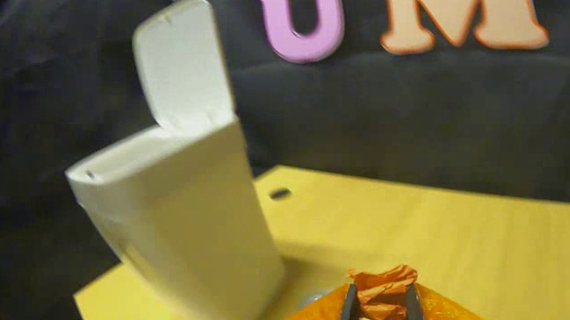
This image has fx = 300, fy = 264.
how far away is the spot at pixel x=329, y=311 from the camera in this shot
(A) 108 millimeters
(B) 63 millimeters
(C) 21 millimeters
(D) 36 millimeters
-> A
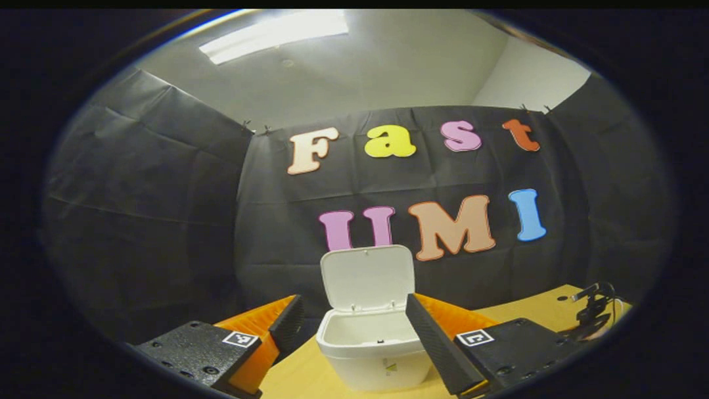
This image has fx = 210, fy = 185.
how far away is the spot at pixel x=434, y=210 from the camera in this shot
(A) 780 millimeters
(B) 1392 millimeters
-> A
